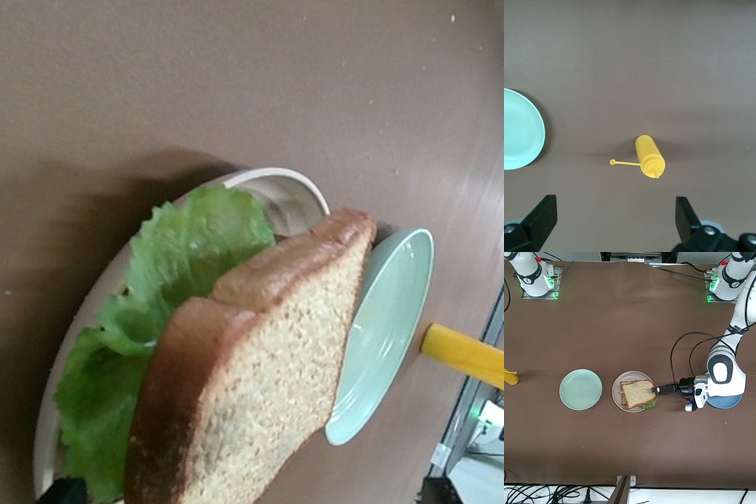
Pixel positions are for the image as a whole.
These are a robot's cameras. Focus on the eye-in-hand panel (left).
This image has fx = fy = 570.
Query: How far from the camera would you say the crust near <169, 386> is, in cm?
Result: 13.7 cm
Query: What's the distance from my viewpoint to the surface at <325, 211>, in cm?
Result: 29.2 cm
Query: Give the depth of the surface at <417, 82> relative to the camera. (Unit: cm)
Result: 41.7 cm
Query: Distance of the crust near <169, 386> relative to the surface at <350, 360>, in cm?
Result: 38.3 cm
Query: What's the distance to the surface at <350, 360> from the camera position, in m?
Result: 0.499 m
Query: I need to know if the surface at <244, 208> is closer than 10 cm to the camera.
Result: no
